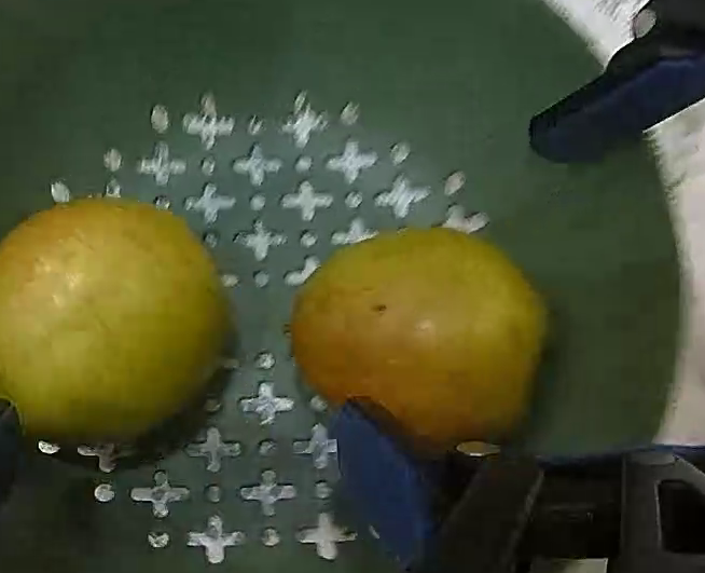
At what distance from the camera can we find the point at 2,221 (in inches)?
8.30

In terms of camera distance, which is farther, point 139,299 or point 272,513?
point 272,513

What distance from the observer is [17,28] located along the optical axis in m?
0.191

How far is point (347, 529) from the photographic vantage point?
232 mm

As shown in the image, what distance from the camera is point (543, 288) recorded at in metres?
0.235

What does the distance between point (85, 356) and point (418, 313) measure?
0.262 ft

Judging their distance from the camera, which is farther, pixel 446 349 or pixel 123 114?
pixel 123 114

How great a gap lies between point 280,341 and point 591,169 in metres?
0.107

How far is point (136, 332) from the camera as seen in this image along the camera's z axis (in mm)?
180

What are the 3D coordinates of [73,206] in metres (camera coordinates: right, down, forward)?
(-0.068, -0.019, 0.189)

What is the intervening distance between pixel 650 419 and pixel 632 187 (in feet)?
0.201

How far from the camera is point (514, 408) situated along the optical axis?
203 millimetres

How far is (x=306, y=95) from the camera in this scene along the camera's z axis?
26.6 cm

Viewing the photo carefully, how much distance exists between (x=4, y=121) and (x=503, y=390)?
0.492 ft

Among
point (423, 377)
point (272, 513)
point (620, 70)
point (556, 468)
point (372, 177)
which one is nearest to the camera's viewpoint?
point (556, 468)

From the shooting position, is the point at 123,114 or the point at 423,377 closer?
the point at 423,377

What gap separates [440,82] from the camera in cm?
24.6

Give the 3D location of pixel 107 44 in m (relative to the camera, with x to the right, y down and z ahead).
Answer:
(-0.070, -0.071, 0.220)

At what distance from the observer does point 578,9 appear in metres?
0.311

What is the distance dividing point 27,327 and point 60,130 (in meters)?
0.080

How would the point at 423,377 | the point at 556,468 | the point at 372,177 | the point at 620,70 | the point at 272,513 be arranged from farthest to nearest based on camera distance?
the point at 372,177
the point at 272,513
the point at 423,377
the point at 620,70
the point at 556,468

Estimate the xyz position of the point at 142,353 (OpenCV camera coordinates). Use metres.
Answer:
(-0.048, 0.016, 0.181)

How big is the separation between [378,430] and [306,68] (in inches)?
6.22
